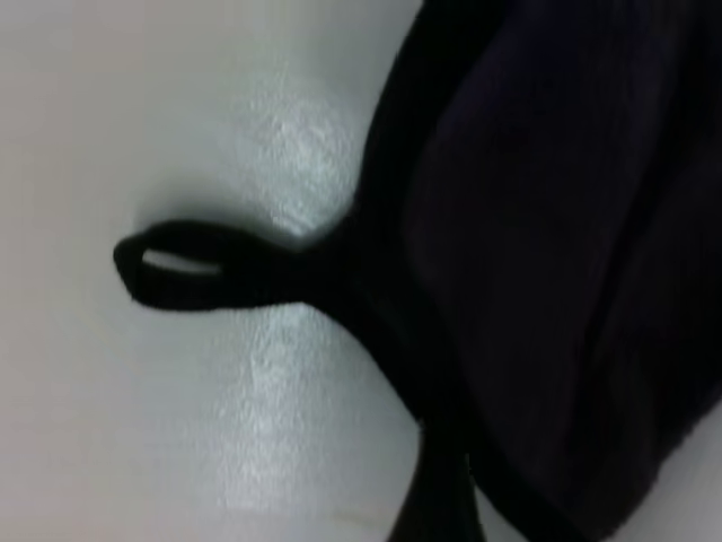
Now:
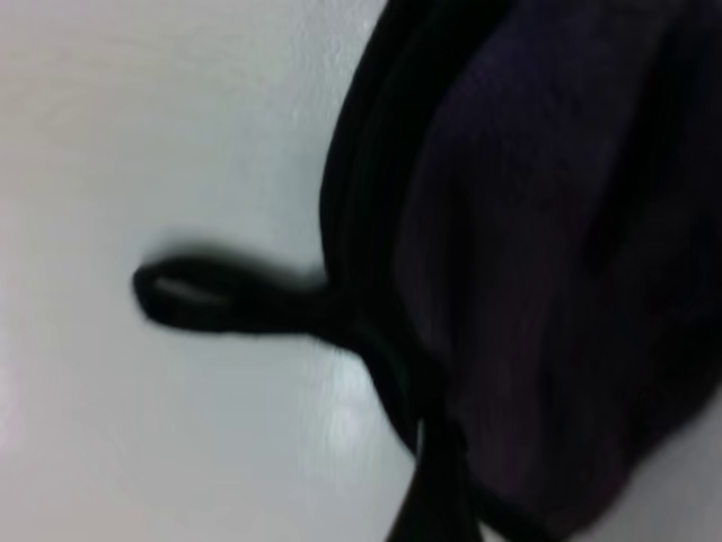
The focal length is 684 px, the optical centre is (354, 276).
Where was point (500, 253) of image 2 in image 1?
[456, 152]
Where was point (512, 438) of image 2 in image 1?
[458, 374]
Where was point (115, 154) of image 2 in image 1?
[47, 21]
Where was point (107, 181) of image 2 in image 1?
[34, 52]
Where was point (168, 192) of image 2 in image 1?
[101, 71]
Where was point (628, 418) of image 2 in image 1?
[578, 353]
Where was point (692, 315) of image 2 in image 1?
[644, 233]
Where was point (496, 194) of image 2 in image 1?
[456, 84]
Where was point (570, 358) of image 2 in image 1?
[521, 279]
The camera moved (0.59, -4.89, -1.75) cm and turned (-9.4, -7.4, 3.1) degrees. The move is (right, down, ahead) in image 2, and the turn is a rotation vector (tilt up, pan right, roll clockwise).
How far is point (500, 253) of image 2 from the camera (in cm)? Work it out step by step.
Match in image 1: (456, 152)
Lens distortion: small
Corrected for the turn = (456, 152) rotated by (9.4, 7.4, -3.1) degrees = (545, 18)
Disparity in y = 18 − 253 = -235 px
Pixels from centre = 18 − 276 = -258 px
Depth = (focal length × move down − pixels from centre × move ahead) ÷ disparity = (684 × (-4.89) − (-258) × (-1.75)) ÷ (-235) = (-3344.76 − 451.5) ÷ (-235) = -3796.26 ÷ (-235) = 16.2 cm
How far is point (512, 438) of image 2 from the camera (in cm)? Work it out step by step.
Match in image 1: (458, 374)
Lens distortion: small
Corrected for the turn = (458, 374) rotated by (9.4, 7.4, -3.1) degrees = (552, 254)
Disparity in y = 254 − 438 = -184 px
Pixels from centre = 254 − 276 = -22 px
Depth = (focal length × move down − pixels from centre × move ahead) ÷ disparity = (684 × (-4.89) − (-22) × (-1.75)) ÷ (-184) = (-3344.76 − 38.5) ÷ (-184) = -3383.26 ÷ (-184) = 18.4 cm
